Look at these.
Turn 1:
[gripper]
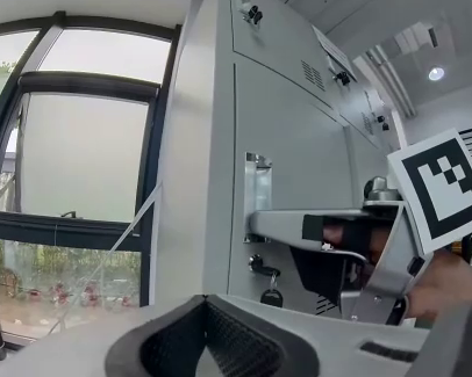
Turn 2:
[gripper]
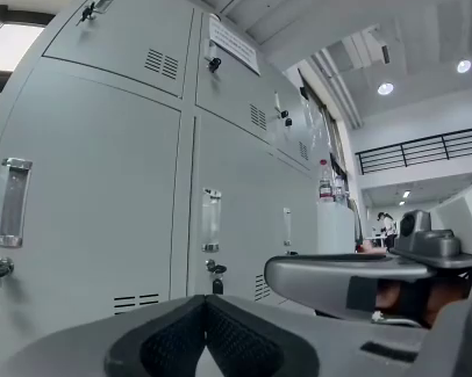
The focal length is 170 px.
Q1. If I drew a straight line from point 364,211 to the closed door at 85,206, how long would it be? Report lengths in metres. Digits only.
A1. 6.670

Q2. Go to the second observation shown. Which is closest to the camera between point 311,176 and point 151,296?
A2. point 151,296

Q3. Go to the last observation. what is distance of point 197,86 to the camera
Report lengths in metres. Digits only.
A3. 0.351

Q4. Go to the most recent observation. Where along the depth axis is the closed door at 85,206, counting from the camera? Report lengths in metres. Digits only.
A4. 0.168

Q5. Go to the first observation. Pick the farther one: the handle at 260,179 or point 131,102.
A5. point 131,102

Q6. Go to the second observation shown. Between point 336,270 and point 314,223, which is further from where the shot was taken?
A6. point 314,223

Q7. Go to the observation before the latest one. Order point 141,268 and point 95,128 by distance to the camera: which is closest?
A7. point 141,268

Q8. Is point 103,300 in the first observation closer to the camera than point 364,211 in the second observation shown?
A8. yes

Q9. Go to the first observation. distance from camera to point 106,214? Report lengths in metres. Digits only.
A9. 0.738

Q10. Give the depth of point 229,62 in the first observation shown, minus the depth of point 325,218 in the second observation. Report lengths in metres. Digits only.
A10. -0.470

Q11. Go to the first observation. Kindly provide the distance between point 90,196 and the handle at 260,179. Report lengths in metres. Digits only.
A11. 0.921

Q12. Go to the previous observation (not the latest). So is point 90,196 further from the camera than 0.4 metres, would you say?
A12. yes

